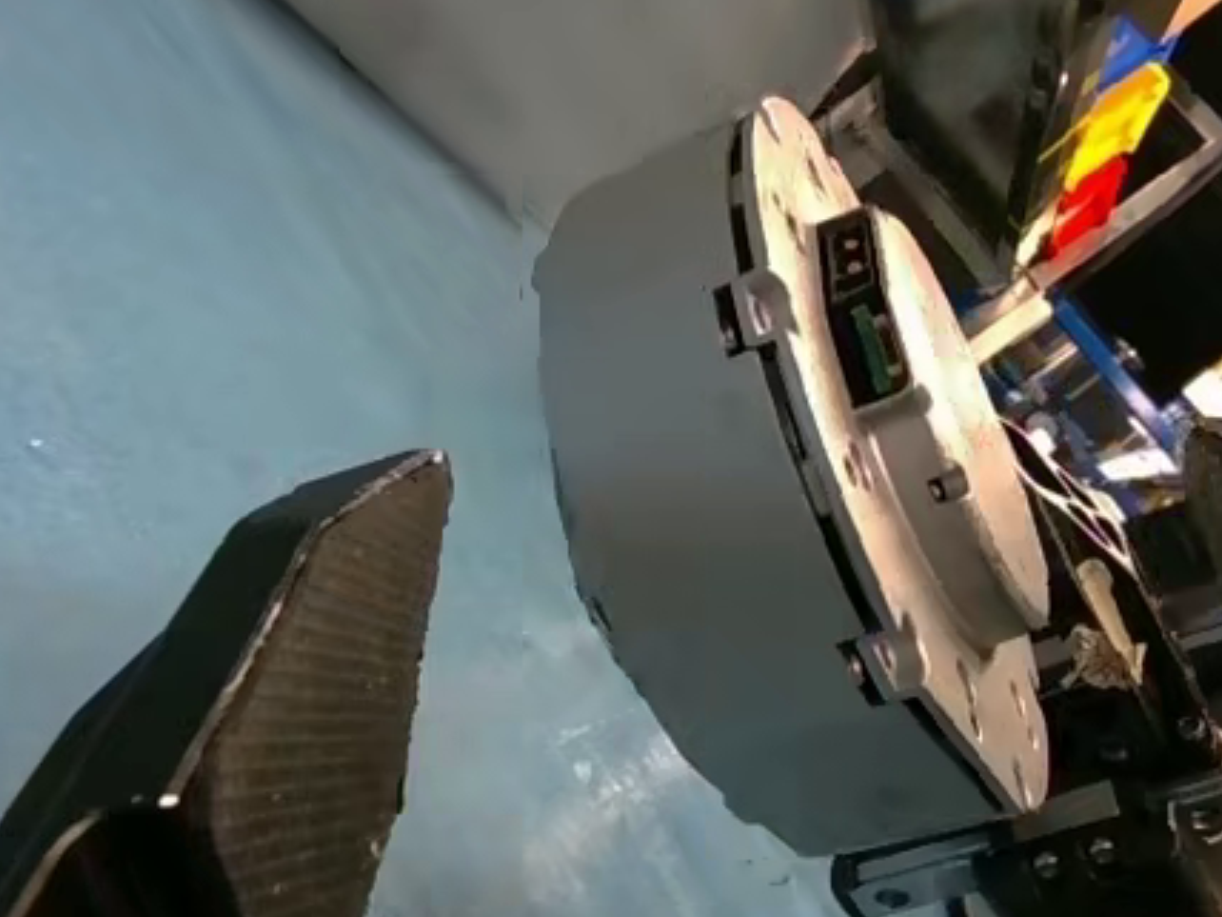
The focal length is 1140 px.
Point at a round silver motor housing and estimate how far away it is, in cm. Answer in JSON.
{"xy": [809, 569], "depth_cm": 10.1}
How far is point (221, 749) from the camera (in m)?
0.063
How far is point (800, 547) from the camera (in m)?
0.101
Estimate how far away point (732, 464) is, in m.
0.102
